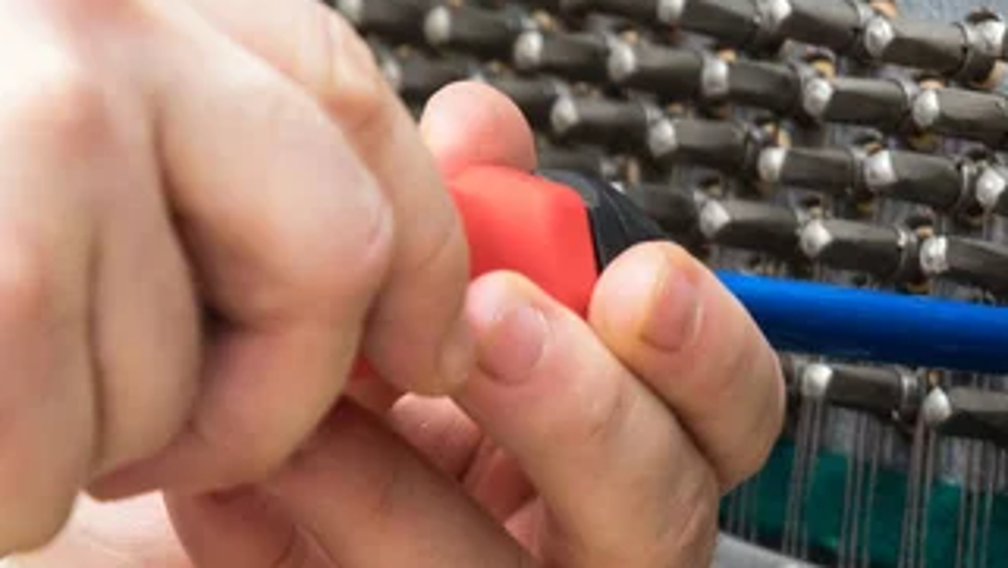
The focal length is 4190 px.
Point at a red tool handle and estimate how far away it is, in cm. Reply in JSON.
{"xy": [522, 233], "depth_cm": 53.0}
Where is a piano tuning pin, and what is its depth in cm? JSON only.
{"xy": [981, 117], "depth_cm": 67.8}
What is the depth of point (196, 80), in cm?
44.9
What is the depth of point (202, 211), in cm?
45.2
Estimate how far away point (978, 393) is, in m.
0.680
